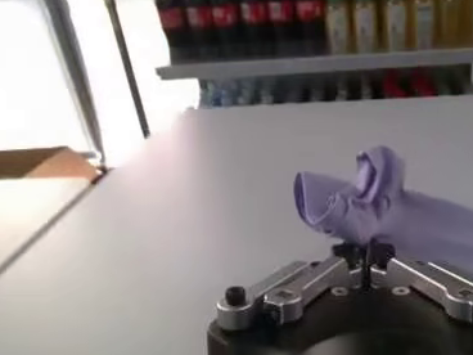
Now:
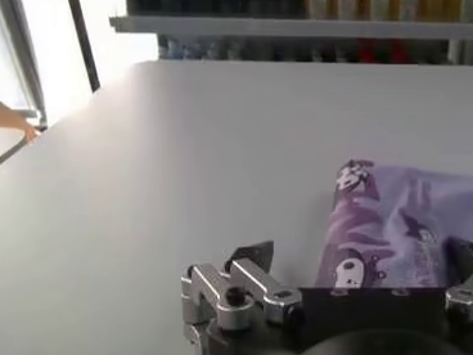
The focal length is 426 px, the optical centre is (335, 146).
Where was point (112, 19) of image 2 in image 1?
[157, 69]
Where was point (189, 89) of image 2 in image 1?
[217, 134]
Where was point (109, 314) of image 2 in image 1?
[149, 318]
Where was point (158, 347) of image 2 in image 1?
[184, 341]
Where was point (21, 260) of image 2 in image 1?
[87, 280]
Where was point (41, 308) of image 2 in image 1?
[102, 314]
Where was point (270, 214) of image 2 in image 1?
[275, 238]
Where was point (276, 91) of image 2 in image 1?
[290, 132]
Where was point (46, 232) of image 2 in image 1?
[105, 258]
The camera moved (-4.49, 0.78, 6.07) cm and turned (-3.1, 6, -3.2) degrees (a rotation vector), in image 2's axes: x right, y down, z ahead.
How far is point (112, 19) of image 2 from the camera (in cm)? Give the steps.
Same point in image 1: (157, 69)
Lens distortion: small
With the camera's turn undone = (157, 69) rotated by (3.1, -6, 3.2) degrees = (105, 28)
Shift in y = 28 − 19 = 9 px, too small to triangulate
Depth by eye ≈ 100.4 cm
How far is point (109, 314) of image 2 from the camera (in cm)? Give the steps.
Same point in image 1: (149, 318)
Lens distortion: small
With the camera's turn undone = (149, 318) rotated by (3.1, -6, 3.2) degrees = (88, 288)
Shift in y = 288 − 314 = -26 px
Pixels from centre = 288 − 146 = 142 px
Depth = (focal length × move down − pixels from centre × move ahead) / shift = (426 × 0.78 − 142 × 6.07) / (-26) = (332.28 − 861.94) / (-26) = -529.66 / (-26) = 20.4 cm
